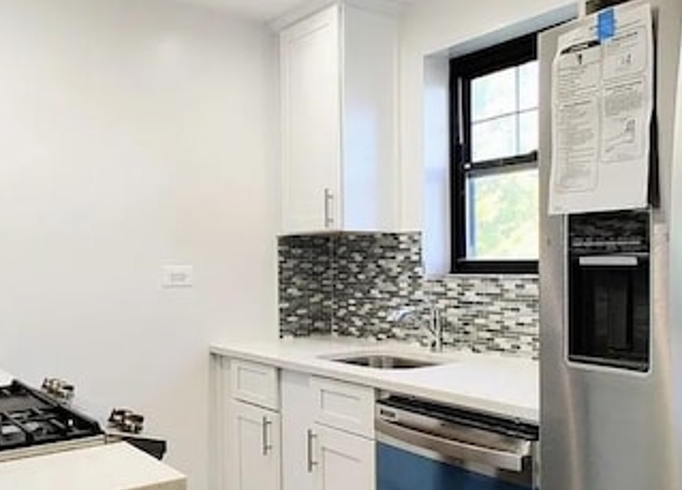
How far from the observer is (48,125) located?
119 inches

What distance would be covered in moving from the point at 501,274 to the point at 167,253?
1.46 m

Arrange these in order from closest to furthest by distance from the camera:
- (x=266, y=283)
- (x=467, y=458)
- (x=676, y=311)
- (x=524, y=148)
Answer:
(x=676, y=311) < (x=467, y=458) < (x=524, y=148) < (x=266, y=283)

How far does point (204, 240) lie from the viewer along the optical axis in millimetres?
3388

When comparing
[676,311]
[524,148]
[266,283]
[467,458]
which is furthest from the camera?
[266,283]

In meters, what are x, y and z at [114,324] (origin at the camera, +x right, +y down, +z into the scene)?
(-0.95, 0.34, 3.11)

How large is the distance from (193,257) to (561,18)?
5.96 feet

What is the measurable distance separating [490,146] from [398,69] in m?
0.57

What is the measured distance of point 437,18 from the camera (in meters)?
3.16

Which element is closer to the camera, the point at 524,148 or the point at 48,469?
the point at 48,469

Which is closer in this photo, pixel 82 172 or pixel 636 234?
pixel 636 234

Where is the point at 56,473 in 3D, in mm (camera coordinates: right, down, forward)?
(-512, 414, 1306)

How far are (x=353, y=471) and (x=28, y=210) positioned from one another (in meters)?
1.64

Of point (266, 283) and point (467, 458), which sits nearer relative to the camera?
point (467, 458)

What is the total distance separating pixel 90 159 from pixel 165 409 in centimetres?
111

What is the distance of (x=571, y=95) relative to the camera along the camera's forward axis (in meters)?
1.55

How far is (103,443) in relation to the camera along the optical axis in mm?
1520

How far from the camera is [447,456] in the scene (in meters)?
2.01

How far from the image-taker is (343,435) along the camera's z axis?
8.21 feet

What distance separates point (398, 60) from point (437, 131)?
375 mm

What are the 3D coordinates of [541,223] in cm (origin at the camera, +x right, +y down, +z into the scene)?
(45, -4, 163)

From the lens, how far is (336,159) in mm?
3165

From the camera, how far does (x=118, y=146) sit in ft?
10.4
